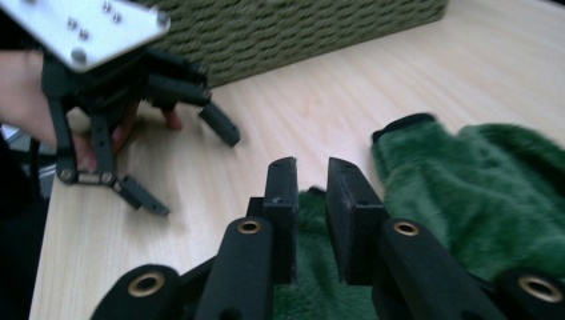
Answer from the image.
How far does the camera sit from the point at x=31, y=119? [cm] Roughly is fine. Number only. -> 20
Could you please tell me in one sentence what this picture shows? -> A black gripper is positioned over a soft green item on a table, with another black jointed gripper and part of a hand at the left.
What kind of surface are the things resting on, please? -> They are on a light wood-toned tabletop.
Report the depth value at the point at x=341, y=299. [cm] Roughly is fine. Number only. -> 16
Can you see whether the point at x=300, y=26 or the green plush at x=480, y=194 is farther from the camera? -> point at x=300, y=26
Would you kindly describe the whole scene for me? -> The view looks past dark gripper jaws in the foreground towards a fuzzy green item lying on a pale tabletop. At the left, a hand is partly visible behind a second black mechanical gripper with a light-coloured plate on top. A textured, olive-coloured object runs along the top of the view.
farther from camera: the point at x=343, y=51 or the point at x=528, y=142? -> point at x=343, y=51
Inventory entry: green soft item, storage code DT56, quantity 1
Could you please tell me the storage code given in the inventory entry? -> The storage code is DT56.
